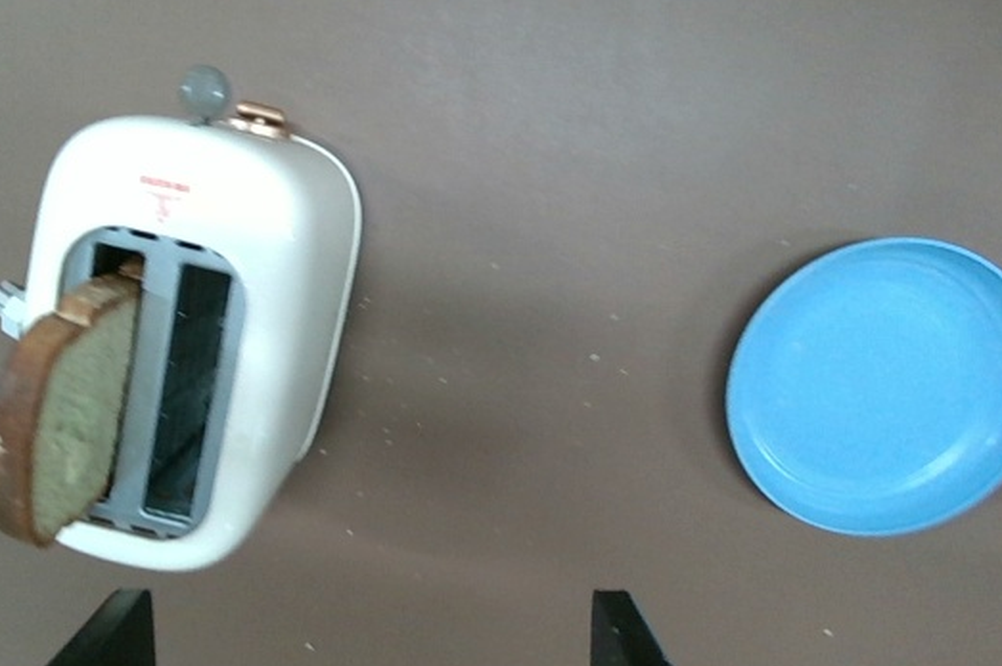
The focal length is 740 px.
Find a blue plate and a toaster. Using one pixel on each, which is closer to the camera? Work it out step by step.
Blue plate: at (878, 387), depth: about 48.6 cm
Toaster: at (238, 211), depth: about 33.0 cm
Depths: 33.0 < 48.6
Answer: toaster
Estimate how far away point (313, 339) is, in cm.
39.4
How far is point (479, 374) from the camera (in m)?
0.51
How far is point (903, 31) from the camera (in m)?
0.45
